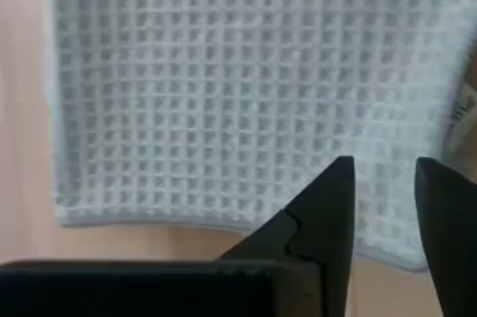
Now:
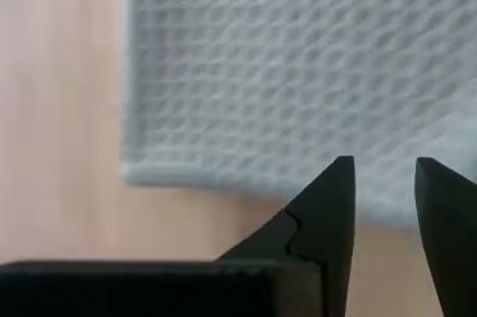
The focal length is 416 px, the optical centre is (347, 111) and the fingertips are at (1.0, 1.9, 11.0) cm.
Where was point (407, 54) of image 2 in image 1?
[302, 102]
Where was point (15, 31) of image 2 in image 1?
out of view
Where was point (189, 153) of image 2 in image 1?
[121, 193]
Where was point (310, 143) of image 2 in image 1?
[229, 178]
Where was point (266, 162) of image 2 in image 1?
[193, 197]
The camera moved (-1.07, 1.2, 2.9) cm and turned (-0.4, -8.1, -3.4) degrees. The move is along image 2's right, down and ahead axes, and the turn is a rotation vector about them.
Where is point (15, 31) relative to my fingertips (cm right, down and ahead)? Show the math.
Match in image 1: out of view, so can't triangulate
Depth ≈ 19.3 cm
Right of the camera ≈ -15.6 cm
Down from the camera ≈ -3.8 cm
Offset = (right, down, depth) − fingertips = (-15.6, -3.8, 19.3) − (1.0, 1.9, 11.0) = (-16.6, -5.7, 8.3) cm
Is that point where the fingertips would close? no
